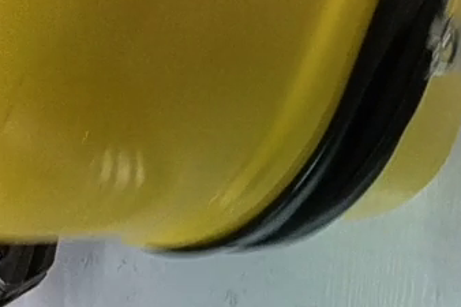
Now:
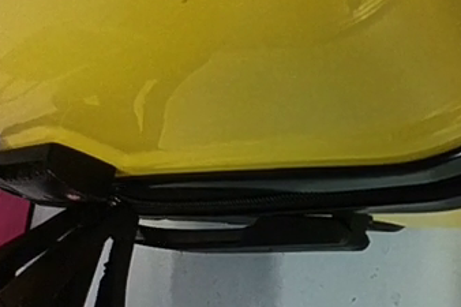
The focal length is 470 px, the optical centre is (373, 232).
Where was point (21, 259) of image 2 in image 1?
moved
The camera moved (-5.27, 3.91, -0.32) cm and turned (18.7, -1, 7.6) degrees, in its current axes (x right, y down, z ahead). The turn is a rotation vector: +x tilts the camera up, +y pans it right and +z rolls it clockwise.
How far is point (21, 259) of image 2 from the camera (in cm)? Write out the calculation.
Match in image 1: it moved, so can't triangulate
Depth: about 17.6 cm
